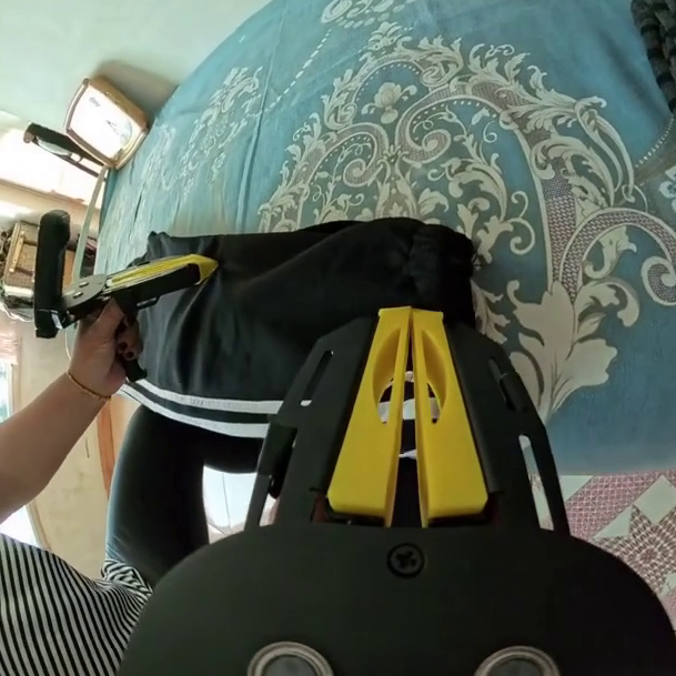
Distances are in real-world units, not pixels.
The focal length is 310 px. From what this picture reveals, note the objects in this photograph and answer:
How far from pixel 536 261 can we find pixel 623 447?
17.6 cm

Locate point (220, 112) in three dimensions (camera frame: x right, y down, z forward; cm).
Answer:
(-34.7, -58.2, 68.7)

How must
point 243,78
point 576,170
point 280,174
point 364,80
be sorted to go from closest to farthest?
point 576,170 → point 364,80 → point 280,174 → point 243,78

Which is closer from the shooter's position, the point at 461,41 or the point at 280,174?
the point at 461,41

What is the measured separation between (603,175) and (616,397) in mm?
196

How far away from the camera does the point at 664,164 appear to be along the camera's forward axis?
141mm

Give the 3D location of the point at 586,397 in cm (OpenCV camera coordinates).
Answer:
(18.9, 5.1, 18.7)

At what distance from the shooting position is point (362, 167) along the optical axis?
0.35 m

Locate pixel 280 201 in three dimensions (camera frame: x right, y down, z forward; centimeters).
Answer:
(-9.4, -20.3, 44.8)

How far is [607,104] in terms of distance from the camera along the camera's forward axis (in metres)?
0.17

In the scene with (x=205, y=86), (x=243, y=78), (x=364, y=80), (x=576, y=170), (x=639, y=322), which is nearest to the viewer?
(x=639, y=322)

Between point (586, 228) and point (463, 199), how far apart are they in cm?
12.1

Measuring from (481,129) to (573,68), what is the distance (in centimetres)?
13.9

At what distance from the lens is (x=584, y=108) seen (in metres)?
0.19

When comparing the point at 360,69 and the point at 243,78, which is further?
the point at 243,78

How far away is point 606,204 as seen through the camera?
0.18 metres

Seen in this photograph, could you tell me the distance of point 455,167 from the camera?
274mm

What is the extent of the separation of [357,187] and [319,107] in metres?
0.21

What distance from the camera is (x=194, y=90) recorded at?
0.89 m

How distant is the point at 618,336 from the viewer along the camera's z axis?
0.565ft

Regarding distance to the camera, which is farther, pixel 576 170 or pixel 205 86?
pixel 205 86

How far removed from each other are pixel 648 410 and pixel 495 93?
355 millimetres

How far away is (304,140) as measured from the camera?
17.17 inches
